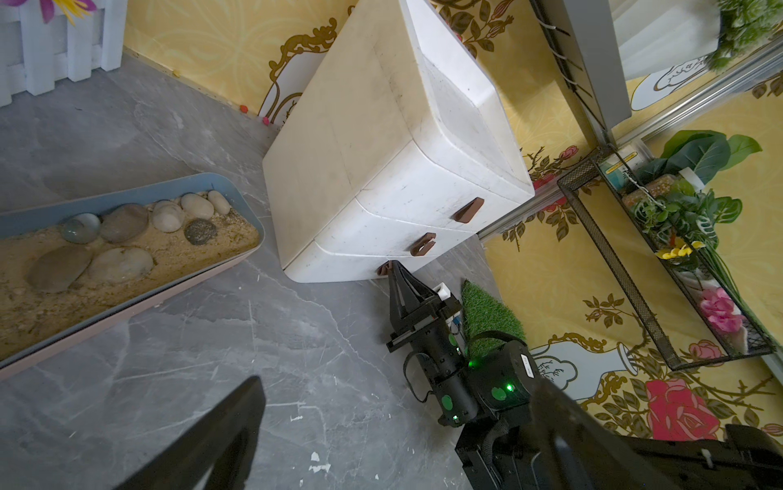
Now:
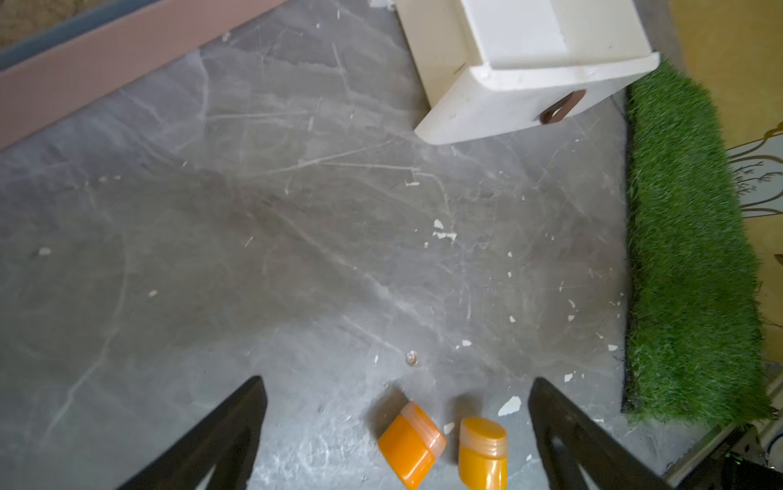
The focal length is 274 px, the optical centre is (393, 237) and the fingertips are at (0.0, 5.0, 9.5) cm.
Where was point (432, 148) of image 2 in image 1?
[317, 380]
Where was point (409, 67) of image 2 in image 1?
[308, 313]
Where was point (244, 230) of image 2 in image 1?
out of view
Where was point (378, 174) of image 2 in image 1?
[267, 414]
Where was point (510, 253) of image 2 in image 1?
[377, 475]
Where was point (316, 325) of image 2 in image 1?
out of view
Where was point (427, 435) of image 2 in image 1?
out of view
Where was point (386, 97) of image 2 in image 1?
[285, 340]
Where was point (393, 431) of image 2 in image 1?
out of view
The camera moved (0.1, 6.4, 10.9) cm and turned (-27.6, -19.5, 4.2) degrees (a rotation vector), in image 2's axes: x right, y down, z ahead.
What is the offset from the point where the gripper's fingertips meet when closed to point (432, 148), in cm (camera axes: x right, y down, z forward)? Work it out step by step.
In image 1: (317, 380)
Lens distortion: small, but non-square pixels can throw off triangulation
Depth ≈ 24.6 cm
Right of the camera ≈ 3.4 cm
Down from the camera ≈ -7.5 cm
Offset = (right, down, depth) − fingertips = (3.4, -7.5, 24.6) − (0.0, 5.0, 9.5) = (3.4, -12.5, 15.1) cm
Between the fingers? no
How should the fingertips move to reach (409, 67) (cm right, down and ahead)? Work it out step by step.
In image 1: (308, 313)
Lens distortion: small, but non-square pixels can throw off triangulation
Depth ≈ 25.0 cm
Right of the camera ≈ 1.4 cm
Down from the camera ≈ -14.6 cm
Offset = (right, down, depth) − fingertips = (1.4, -14.6, 25.0) − (0.0, 5.0, 9.5) = (1.4, -19.6, 15.5) cm
Between the fingers? no
